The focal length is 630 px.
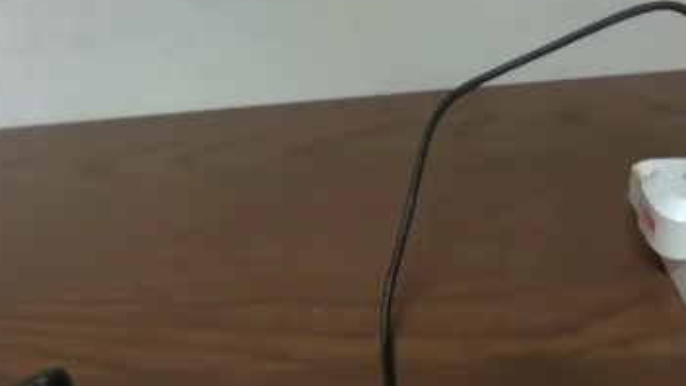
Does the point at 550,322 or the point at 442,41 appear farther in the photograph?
the point at 442,41

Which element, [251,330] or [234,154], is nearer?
[251,330]

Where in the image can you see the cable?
(389, 313)

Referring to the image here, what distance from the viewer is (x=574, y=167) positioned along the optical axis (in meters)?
0.447

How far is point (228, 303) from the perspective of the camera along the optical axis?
38.4cm

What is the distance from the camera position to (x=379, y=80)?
0.612 meters

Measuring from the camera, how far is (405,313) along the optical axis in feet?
1.149

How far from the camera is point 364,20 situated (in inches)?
22.95

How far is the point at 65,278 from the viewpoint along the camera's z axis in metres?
0.437

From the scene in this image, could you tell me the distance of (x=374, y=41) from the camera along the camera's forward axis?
1.945 feet

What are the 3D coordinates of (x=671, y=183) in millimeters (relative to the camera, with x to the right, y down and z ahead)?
(169, -5, 313)

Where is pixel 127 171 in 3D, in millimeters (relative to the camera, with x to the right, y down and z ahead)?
(-187, -19, 563)

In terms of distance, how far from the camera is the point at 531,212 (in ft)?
1.343

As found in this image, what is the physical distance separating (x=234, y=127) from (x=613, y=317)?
398 mm

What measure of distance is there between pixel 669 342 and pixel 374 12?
1.283 ft

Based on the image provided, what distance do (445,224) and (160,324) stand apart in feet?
0.618

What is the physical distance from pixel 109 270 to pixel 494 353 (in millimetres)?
266

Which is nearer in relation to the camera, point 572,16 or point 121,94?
point 572,16
